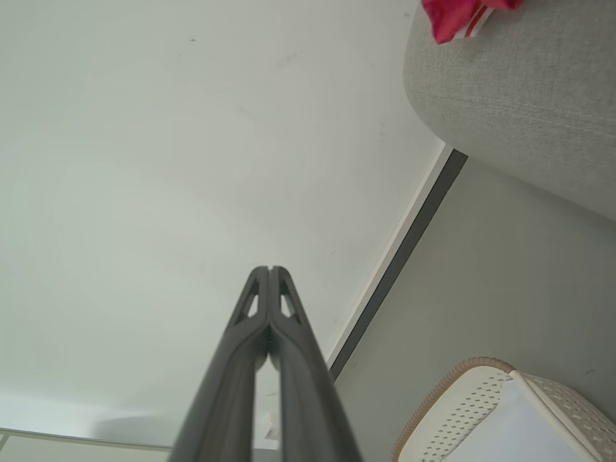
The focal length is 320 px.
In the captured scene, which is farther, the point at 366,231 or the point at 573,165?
the point at 366,231

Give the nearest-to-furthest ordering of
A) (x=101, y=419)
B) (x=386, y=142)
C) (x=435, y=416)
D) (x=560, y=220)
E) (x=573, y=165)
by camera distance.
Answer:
1. (x=573, y=165)
2. (x=435, y=416)
3. (x=560, y=220)
4. (x=386, y=142)
5. (x=101, y=419)

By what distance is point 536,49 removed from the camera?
21.9 cm

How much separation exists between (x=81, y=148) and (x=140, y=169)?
0.111m

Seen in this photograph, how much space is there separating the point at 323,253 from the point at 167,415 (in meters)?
0.747

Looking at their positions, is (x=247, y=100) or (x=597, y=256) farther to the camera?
(x=247, y=100)

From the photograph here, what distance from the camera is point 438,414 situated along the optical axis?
1.464ft

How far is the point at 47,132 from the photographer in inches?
21.20

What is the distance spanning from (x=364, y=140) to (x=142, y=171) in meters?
0.449

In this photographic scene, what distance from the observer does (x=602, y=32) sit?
0.582ft

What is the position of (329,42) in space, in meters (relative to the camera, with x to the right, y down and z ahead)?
(0.036, -0.328, 0.572)

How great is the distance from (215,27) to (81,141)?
1.056 feet

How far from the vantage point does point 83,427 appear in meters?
0.884

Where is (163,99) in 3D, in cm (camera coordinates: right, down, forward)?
(-26.2, -23.9, 55.7)

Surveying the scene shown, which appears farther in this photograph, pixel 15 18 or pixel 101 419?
pixel 101 419

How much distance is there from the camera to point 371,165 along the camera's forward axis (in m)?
0.682

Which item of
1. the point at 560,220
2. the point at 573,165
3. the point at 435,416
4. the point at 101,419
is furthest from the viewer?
the point at 101,419

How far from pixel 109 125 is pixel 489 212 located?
752mm

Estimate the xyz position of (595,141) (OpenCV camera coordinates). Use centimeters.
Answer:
(16.5, -5.1, 19.4)

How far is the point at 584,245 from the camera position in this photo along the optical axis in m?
0.481

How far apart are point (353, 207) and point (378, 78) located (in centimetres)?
25.3

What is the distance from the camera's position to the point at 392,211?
2.421 ft

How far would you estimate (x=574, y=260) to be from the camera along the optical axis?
487 millimetres
